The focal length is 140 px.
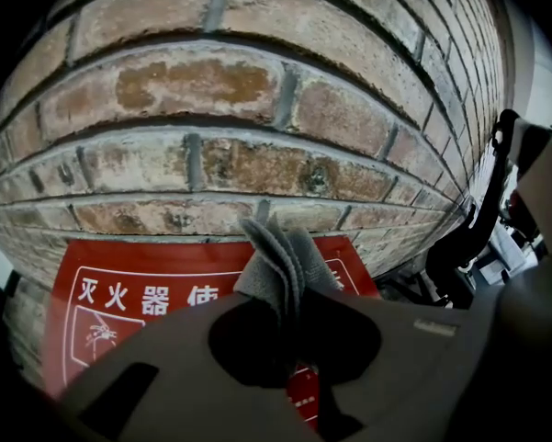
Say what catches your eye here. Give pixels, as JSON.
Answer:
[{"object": "cloth", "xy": [282, 259]}]

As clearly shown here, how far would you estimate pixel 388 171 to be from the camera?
0.144 metres

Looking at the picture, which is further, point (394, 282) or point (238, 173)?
point (394, 282)

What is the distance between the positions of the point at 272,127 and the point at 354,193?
127 mm

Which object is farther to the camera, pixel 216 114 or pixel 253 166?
pixel 253 166

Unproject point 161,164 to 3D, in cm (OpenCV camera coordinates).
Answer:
(-9.1, -4.3, 8.8)

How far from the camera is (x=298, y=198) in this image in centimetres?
14.4

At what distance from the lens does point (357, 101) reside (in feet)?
0.271

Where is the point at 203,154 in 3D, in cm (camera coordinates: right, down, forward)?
(-5.6, -5.0, 9.3)

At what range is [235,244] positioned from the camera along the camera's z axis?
0.132 meters

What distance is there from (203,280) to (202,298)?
14mm

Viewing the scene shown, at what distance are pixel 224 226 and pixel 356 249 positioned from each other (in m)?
0.283

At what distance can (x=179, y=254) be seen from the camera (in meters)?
0.111

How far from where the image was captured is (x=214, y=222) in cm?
14.1

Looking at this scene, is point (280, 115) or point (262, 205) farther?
point (262, 205)

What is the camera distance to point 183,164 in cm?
9.3

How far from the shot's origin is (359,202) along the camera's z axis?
0.173 meters

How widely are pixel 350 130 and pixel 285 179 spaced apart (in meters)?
0.076
